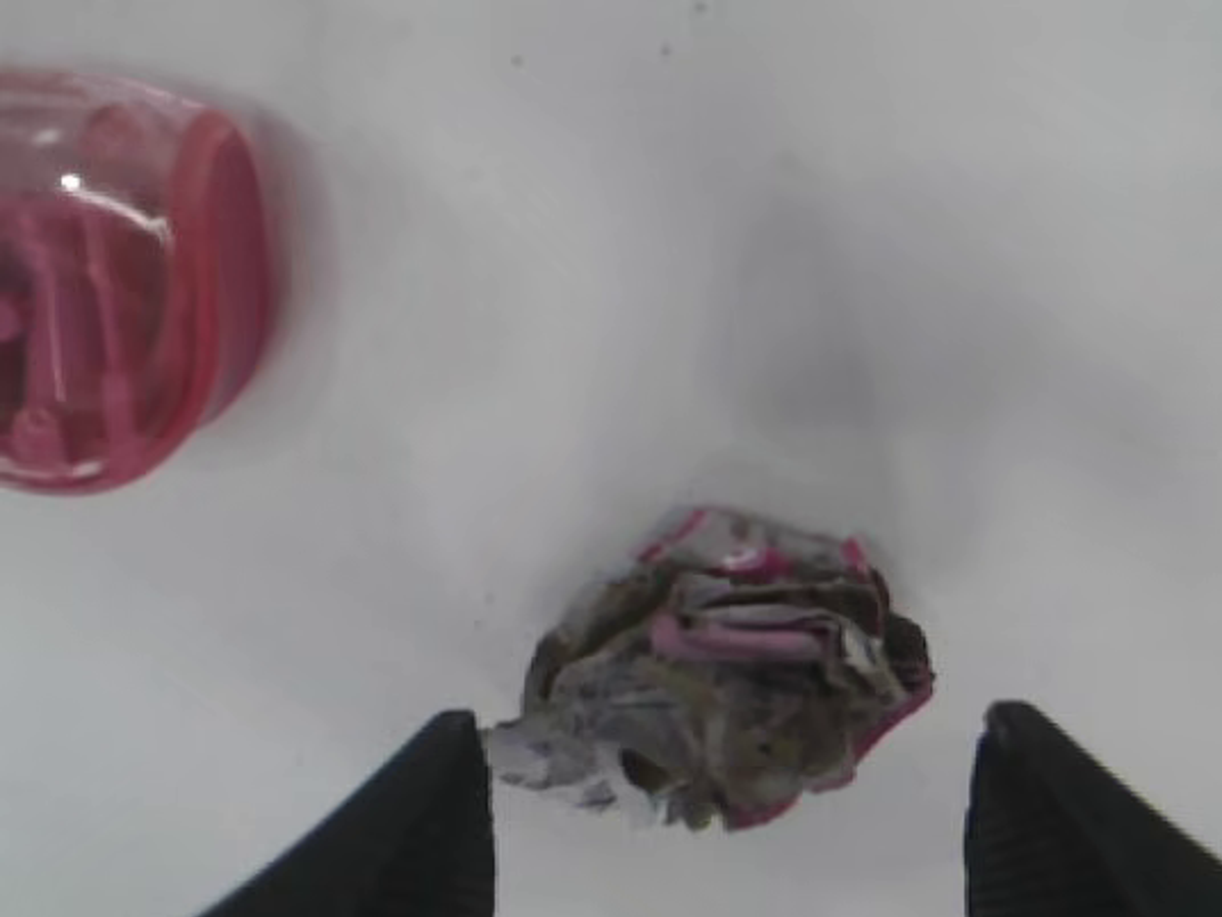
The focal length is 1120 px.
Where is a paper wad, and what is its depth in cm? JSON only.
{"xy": [714, 664], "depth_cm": 12.3}
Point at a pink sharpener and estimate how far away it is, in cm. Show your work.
Pixel: (117, 277)
Opposite edges: (140, 83), (140, 475)
Size in pixels = 475 − 83 = 392 px
Actual size ≈ 3.8 cm
Depth = focal length × actual size / size in pixels = 1120 × 3.8 / 392 = 10.9 cm
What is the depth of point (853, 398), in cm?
13.2
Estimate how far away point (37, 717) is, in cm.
14.7
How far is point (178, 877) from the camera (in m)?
0.158
